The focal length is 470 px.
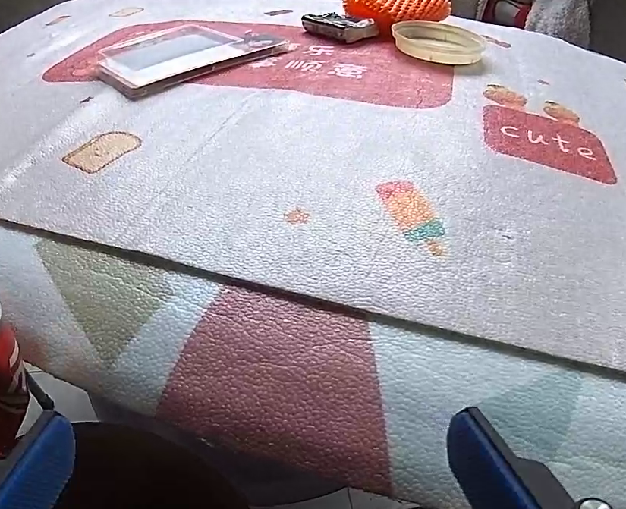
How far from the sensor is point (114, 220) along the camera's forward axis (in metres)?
0.212

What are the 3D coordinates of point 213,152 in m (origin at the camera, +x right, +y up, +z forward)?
(-0.055, 0.058, 0.255)

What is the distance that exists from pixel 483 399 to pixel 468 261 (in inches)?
2.57

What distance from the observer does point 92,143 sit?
270 millimetres

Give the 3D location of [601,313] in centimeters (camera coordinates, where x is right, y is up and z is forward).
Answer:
(12.5, -2.3, 17.2)

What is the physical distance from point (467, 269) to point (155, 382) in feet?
0.434

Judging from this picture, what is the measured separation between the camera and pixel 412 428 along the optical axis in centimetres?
14.4

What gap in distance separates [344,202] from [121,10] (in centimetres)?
54.5

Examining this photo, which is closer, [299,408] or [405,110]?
[299,408]

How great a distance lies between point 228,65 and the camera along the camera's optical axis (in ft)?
1.166

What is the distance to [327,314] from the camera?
0.174 metres

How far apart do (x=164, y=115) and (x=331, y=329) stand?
0.670ft

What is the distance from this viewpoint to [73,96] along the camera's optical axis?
331 mm

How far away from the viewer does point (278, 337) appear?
167mm

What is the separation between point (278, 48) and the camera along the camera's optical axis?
38.5cm

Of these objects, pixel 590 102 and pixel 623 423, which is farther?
pixel 590 102

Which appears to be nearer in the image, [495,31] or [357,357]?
[357,357]

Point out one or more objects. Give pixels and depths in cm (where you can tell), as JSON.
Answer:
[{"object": "small dark box", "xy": [338, 26], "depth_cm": 40.0}, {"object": "round lid", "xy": [441, 41]}, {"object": "orange net", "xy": [399, 1]}, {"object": "cased tablet", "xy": [179, 54], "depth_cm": 36.4}, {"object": "table", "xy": [338, 164], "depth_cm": 24.5}]
